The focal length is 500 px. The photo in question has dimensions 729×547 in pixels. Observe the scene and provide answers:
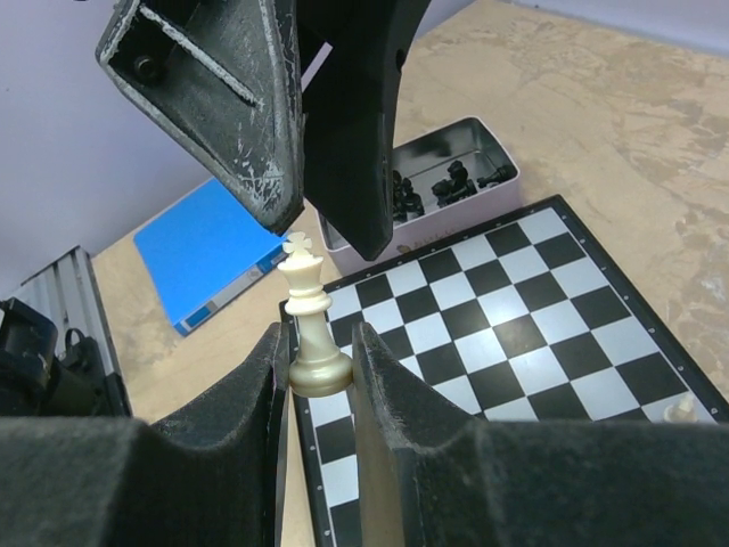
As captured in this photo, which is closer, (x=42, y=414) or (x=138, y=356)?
(x=42, y=414)

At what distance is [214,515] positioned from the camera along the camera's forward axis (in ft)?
0.161

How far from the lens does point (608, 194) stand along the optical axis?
0.470m

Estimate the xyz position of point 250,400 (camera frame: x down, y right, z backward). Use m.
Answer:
(0.022, -0.020, -0.085)

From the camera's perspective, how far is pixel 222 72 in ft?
0.455

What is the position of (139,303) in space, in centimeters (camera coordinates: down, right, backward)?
(3.6, -27.1, -57.5)

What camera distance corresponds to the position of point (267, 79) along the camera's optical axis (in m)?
0.133

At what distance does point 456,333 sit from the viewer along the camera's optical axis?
1.338ft

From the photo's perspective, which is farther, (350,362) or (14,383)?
(14,383)

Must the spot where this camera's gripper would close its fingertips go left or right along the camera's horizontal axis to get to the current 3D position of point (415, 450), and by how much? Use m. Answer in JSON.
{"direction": "right", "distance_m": 0.018}

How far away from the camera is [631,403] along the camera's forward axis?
33.7 cm

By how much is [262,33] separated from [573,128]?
478mm

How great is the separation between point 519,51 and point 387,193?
571 millimetres

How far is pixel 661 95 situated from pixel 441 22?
373 mm

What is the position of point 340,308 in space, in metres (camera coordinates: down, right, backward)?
(0.032, -0.024, -0.459)

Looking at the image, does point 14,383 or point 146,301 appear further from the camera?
point 146,301

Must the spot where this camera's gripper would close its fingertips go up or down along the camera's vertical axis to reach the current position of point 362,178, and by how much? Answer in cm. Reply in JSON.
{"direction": "up", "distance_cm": 5.2}

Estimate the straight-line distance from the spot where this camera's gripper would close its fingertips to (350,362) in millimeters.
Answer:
15

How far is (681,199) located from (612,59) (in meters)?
0.231

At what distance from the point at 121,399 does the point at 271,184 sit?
449mm

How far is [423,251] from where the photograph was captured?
0.472 metres

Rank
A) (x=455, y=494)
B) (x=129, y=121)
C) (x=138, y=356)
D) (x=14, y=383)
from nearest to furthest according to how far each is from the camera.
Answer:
(x=455, y=494) < (x=14, y=383) < (x=138, y=356) < (x=129, y=121)

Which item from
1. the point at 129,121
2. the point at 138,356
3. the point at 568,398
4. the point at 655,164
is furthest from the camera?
the point at 129,121

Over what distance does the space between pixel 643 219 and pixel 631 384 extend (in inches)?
6.56

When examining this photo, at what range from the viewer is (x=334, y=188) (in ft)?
0.605

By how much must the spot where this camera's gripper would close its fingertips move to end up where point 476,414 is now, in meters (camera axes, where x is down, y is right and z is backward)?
(0.084, 0.093, -0.213)

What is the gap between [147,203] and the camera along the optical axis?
0.697 metres
